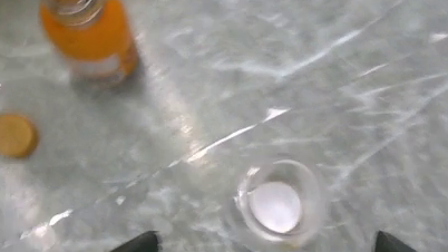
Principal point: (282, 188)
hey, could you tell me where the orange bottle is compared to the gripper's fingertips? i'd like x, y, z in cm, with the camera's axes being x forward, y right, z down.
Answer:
14.5, -12.8, -13.6
